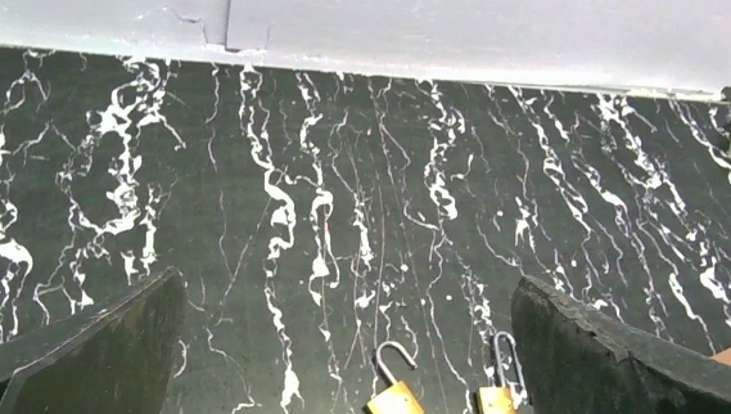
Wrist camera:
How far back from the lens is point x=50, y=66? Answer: ~53.5 centimetres
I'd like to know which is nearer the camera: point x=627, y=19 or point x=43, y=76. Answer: point x=43, y=76
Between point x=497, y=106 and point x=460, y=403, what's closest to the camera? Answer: point x=460, y=403
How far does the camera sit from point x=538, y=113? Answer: ~70.1 centimetres
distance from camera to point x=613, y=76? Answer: ~77.8 centimetres
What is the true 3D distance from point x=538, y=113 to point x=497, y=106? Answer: ~5.7 centimetres
